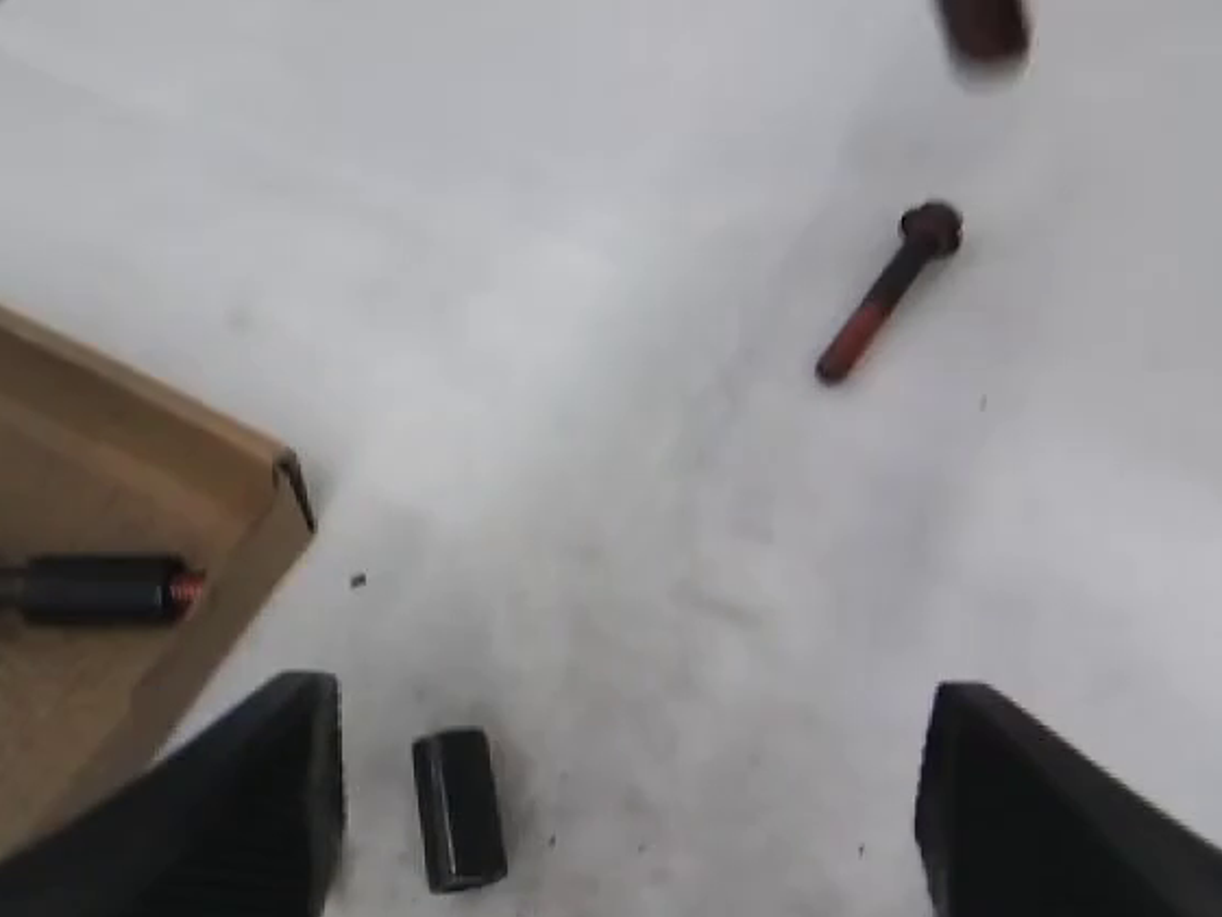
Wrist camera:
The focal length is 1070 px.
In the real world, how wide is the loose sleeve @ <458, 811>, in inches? approx. 0.7 in
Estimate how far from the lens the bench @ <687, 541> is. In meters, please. approx. 0.287 m
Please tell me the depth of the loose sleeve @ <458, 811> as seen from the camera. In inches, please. approx. 9.2 in
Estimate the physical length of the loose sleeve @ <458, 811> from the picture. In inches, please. approx. 1.3 in
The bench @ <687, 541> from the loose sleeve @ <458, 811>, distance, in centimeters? approx. 9.4 cm
